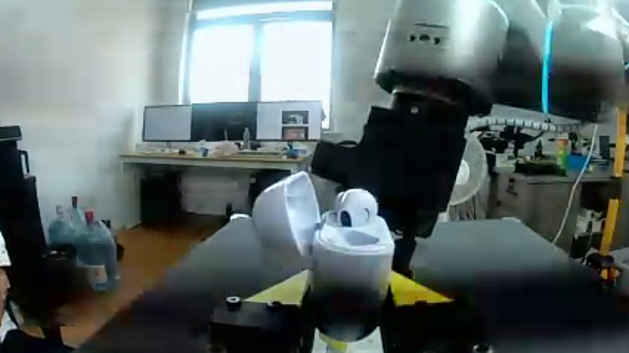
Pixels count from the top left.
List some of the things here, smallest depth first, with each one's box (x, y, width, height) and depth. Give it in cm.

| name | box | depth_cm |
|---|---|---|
| white wireless earbud | [335, 189, 43, 38] | 10.3 |
| white electric fan | [441, 134, 48, 86] | 116.9 |
| blue plastic water bottle | [77, 211, 34, 80] | 129.7 |
| blue plastic water bottle | [94, 222, 26, 65] | 138.6 |
| computer monitor | [142, 105, 50, 37] | 255.2 |
| computer monitor | [190, 102, 67, 40] | 257.7 |
| computer monitor | [255, 100, 67, 42] | 260.7 |
| black computer tower | [140, 171, 43, 56] | 270.4 |

